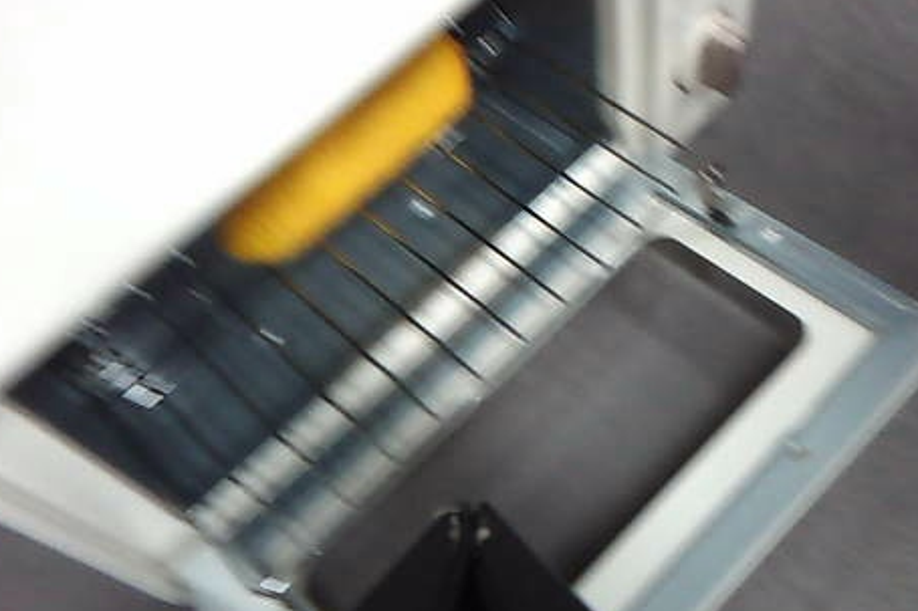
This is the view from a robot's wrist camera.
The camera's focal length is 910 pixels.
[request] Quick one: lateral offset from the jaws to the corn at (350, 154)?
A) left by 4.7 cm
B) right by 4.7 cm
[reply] A
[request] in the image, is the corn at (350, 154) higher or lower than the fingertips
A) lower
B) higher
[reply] B
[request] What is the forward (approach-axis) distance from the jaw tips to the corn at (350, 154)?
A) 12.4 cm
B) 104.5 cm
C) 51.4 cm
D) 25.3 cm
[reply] D
